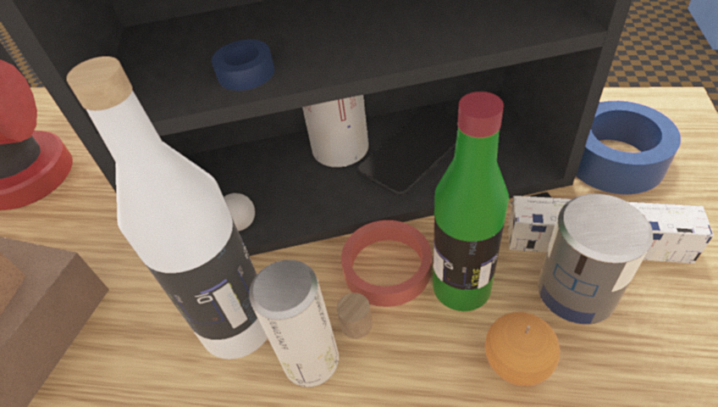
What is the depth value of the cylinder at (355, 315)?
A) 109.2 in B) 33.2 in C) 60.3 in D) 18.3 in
D
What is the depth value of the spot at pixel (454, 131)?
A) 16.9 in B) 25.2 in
B
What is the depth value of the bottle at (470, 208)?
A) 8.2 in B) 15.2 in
B
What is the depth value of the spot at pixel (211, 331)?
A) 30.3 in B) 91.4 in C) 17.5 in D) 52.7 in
C
